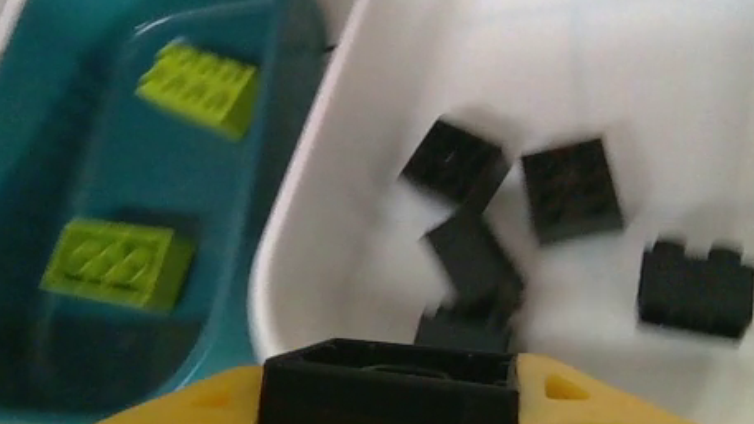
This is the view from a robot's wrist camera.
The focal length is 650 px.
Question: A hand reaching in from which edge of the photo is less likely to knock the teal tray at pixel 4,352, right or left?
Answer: right

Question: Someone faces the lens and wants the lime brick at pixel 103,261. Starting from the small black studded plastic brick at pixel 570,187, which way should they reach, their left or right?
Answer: right

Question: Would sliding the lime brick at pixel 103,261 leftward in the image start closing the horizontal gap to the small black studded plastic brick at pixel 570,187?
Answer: no

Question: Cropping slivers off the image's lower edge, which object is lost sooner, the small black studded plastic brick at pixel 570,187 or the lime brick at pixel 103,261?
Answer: the lime brick

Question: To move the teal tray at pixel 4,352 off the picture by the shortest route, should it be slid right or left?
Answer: left

